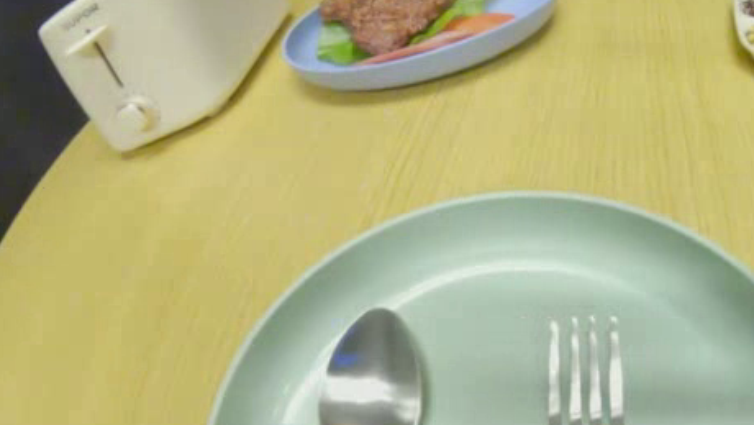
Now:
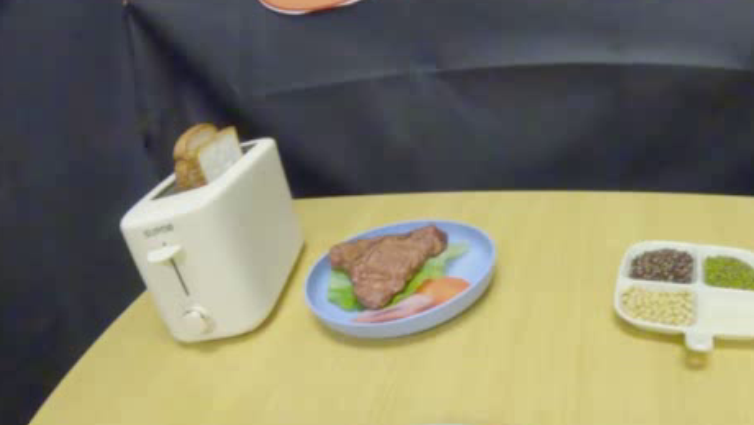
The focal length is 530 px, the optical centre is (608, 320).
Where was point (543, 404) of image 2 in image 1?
[661, 162]
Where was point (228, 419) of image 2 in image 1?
[171, 236]
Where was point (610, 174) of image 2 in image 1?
out of view
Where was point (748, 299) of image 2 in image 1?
out of view
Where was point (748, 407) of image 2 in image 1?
out of view
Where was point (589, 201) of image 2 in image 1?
out of view
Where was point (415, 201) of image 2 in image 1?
out of view
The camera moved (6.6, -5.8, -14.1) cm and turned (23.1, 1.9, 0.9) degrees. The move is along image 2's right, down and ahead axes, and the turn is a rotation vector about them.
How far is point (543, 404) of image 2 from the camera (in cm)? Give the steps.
Same point in image 1: (661, 162)
Lens distortion: too large to triangulate
Estimated depth ~ 39.8 cm
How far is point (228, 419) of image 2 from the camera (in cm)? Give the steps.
Same point in image 1: (171, 236)
Lens distortion: too large to triangulate
Estimated depth ~ 35.1 cm
